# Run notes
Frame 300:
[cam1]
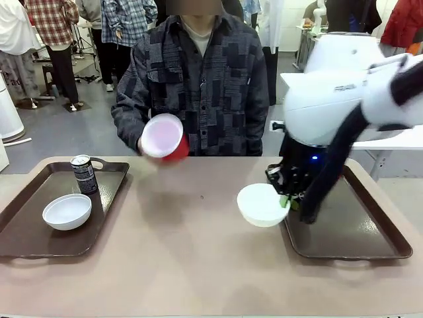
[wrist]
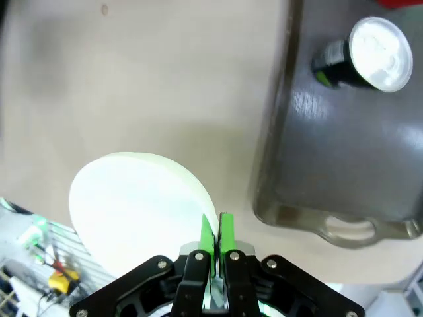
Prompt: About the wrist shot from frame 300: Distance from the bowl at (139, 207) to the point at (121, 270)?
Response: 56 mm

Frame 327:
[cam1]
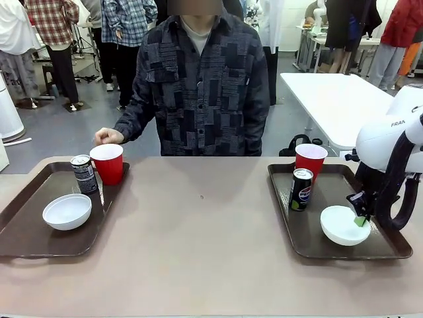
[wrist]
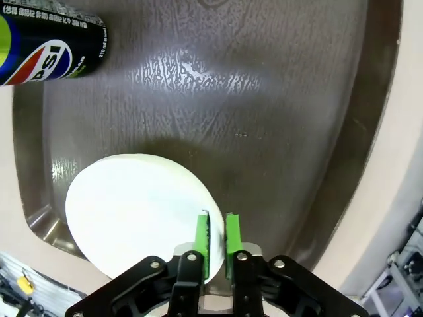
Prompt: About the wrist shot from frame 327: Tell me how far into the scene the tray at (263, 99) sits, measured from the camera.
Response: 163 mm

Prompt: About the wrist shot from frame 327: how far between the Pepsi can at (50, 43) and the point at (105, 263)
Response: 152 mm

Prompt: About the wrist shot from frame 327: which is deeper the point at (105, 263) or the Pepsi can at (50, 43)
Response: the point at (105, 263)

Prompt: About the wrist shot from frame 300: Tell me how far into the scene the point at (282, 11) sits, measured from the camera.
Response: 218 mm

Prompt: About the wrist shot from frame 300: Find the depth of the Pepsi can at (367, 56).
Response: 120 mm

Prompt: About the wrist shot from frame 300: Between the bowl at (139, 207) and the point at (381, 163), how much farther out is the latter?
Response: 107 mm

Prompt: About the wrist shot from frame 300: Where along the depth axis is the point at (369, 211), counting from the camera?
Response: 278 mm

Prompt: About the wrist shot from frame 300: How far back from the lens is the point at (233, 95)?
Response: 259 mm

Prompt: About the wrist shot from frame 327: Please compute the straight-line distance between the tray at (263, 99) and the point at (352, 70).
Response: 75 mm

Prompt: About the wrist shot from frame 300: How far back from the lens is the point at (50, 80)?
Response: 283 mm

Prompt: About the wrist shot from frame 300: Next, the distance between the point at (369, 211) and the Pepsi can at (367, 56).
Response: 240 mm

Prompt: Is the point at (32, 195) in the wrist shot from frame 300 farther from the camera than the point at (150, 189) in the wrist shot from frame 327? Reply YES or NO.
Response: YES

